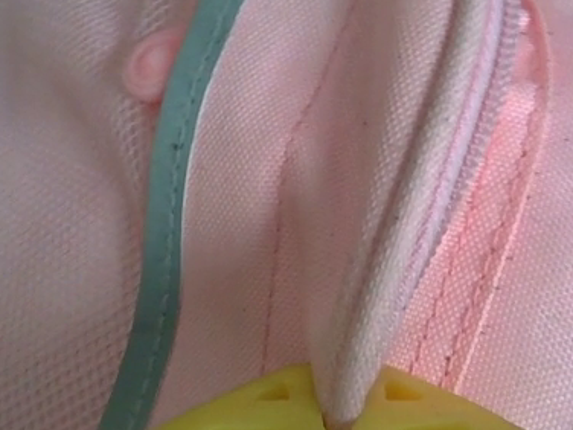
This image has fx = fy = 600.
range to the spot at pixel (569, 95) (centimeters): 11.1
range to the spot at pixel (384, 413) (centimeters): 7.5
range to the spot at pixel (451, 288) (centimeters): 10.0
